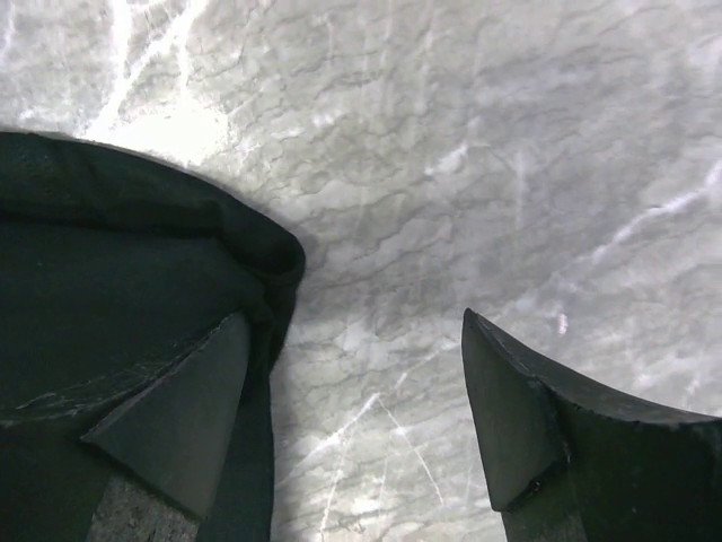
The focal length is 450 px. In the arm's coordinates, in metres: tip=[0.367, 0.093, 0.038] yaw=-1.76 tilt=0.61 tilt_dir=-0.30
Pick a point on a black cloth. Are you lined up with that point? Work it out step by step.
Black cloth: pixel (137, 268)
Going straight down, the gripper lands at: (352, 298)
Gap right in the picture ≈ -0.079 m
Gap up in the picture ≈ 0.014 m
Picture right, in the arm's axes = (cos(yaw), sin(yaw)) = (cos(-1.76), sin(-1.76)) = (-0.188, -0.982)
Picture up, in the arm's axes = (-sin(yaw), cos(yaw)) = (0.982, -0.188)
Move = gap right · picture right + gap up · picture up = -0.079 · (-0.188, -0.982) + 0.014 · (0.982, -0.188) = (0.029, 0.075) m
Target = tip + move = (0.367, 0.093) + (0.029, 0.075) = (0.396, 0.168) m
Length of the move = √(0.029² + 0.075²) = 0.080 m
Lined up (within 0.02 m)? 0.080 ≥ 0.02, so no
